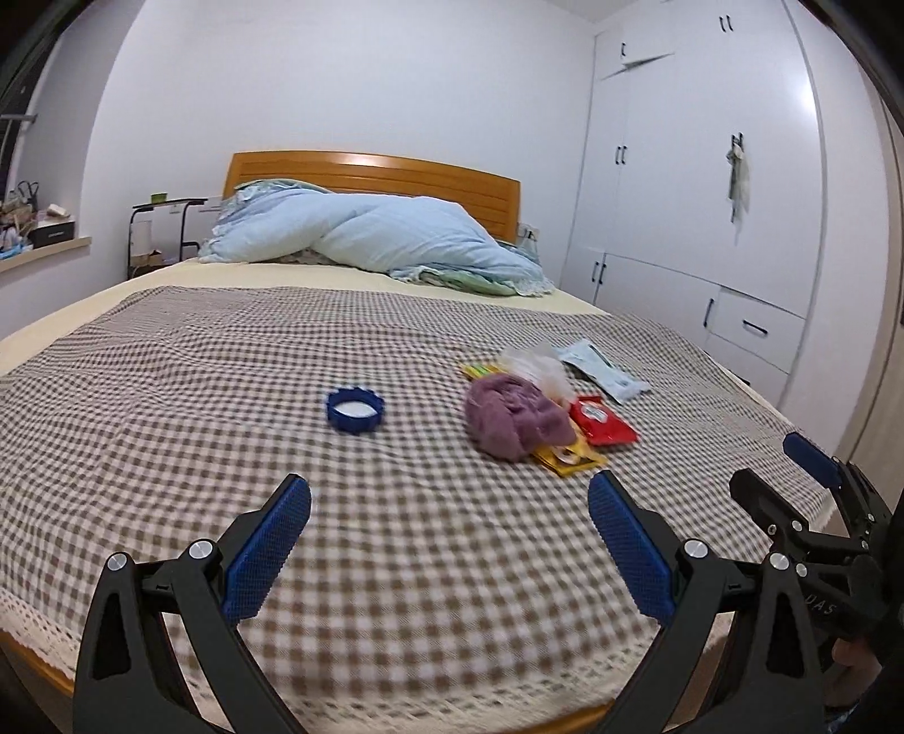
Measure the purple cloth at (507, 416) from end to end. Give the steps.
Real size ≈ 8.1 cm
Endpoints: (467, 429), (554, 402)
Size in the image = √((554 - 467)² + (429 - 402)²) = 91 px
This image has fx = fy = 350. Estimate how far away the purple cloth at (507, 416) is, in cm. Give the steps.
Depth = focal length × real size / size in the image = 350 × 8.1 / 91 = 31.2 cm
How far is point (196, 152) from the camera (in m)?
1.369
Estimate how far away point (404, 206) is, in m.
1.203
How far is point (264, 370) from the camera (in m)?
0.362
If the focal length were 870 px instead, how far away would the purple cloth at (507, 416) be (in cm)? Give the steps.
Depth = focal length × real size / size in the image = 870 × 8.1 / 91 = 77.4 cm
